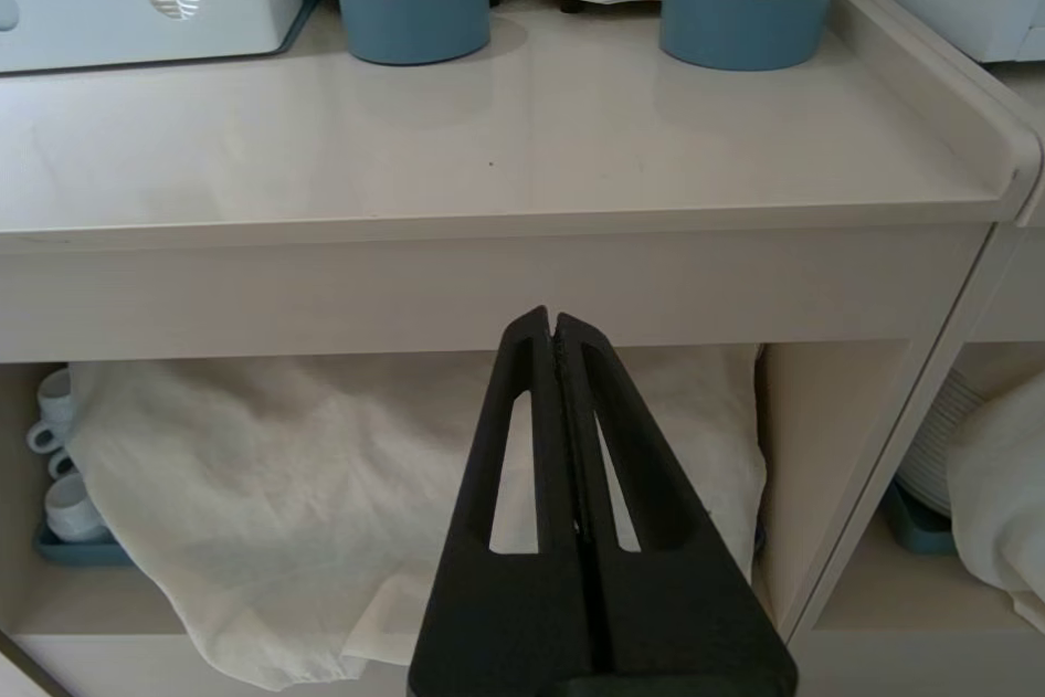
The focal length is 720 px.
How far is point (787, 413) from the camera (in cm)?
66.6
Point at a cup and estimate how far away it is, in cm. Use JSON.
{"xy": [74, 519], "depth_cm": 77.2}
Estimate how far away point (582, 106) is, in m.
0.479
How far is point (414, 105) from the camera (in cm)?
49.6
